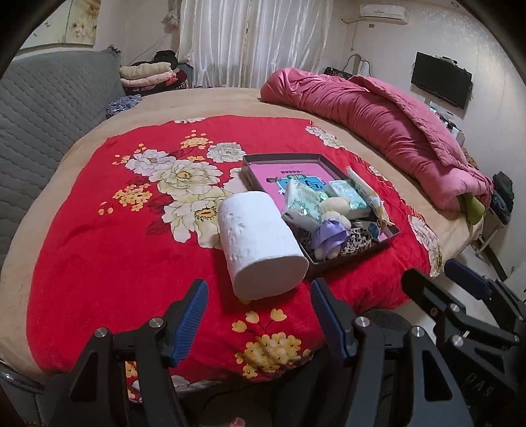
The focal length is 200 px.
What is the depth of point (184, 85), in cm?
148.8
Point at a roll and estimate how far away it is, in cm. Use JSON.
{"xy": [267, 263], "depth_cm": 20.2}
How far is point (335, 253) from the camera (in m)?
0.239
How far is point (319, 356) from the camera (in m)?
0.251
